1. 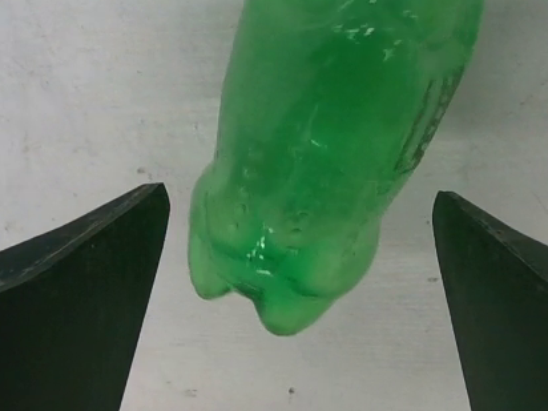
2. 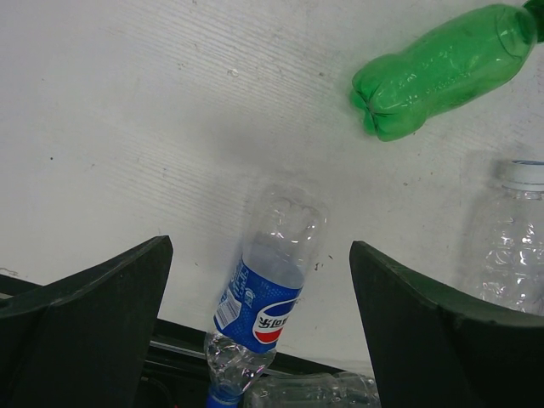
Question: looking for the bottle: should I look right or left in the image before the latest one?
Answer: Right

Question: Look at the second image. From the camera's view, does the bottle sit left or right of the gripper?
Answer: Right

